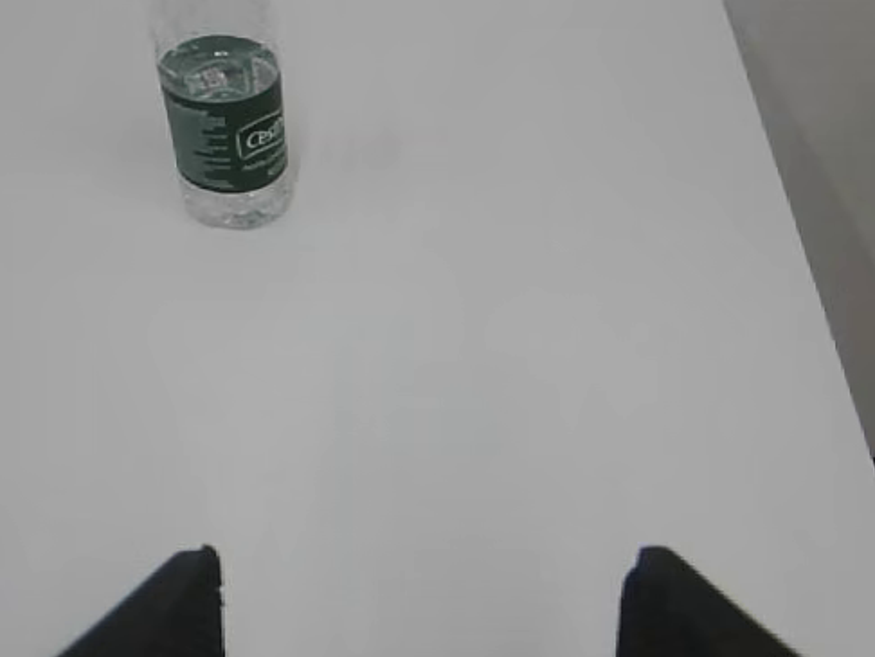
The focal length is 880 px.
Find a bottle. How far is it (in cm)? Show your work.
Position in the image: (220, 119)
Edge pixels: (167, 116), (283, 101)
Size in the image = √((283 - 167)² + (116 - 101)²) = 117 px
Physical size ≈ 5.6 cm
Depth = focal length · physical size / size in the image = 880 · 5.6 / 117 = 42.1 cm
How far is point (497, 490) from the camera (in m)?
0.391
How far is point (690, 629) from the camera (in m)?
0.093
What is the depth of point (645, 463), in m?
0.405
